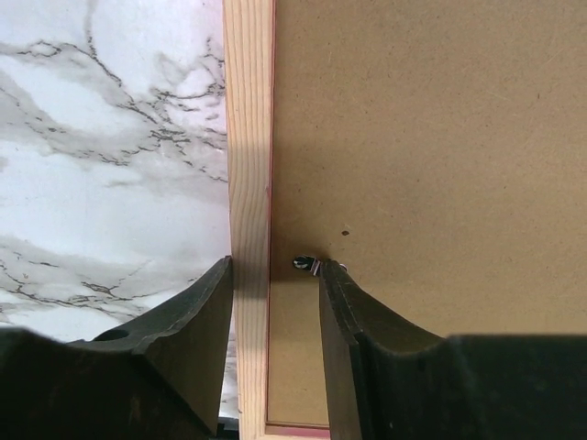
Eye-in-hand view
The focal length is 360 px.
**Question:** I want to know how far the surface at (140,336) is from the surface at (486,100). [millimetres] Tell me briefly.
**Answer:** They're about 131 millimeters apart.

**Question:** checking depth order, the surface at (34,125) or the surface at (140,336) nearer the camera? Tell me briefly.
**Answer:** The surface at (140,336) is nearer.

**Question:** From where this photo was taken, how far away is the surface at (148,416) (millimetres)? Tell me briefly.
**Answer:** 61 millimeters or so.

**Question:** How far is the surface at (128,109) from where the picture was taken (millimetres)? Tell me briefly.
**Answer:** Roughly 134 millimeters from the viewpoint.

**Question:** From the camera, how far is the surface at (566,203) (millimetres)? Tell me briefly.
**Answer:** The depth is 144 millimeters.

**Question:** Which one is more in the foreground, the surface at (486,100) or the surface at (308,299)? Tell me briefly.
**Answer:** The surface at (486,100), I think.

